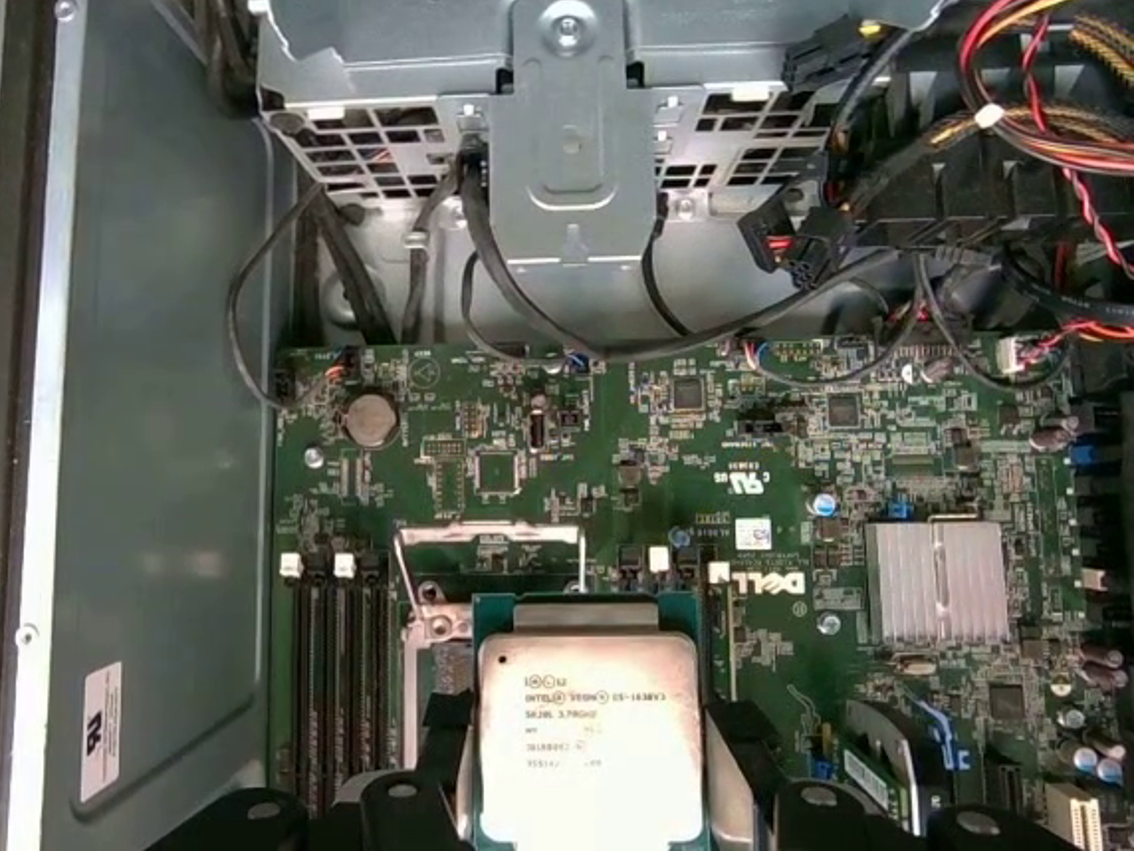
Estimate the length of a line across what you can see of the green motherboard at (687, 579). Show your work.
Physical span ≈ 29.6 cm
Edge pixels: (279, 576), (1081, 583)
Span in the image = √((1081 − 279)² + (583 − 576)²) = 802 px
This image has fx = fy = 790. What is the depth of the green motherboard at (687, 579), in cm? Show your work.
Distance from the camera = focal length × physical span ÷ span in the image = 790 × 29.6 ÷ 802 = 29.2 cm
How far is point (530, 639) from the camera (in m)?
0.149
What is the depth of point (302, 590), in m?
0.300
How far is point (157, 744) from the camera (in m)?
0.224
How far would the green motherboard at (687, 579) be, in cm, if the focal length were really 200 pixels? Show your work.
Distance from the camera = focal length × physical span ÷ span in the image = 200 × 29.6 ÷ 802 = 7.4 cm
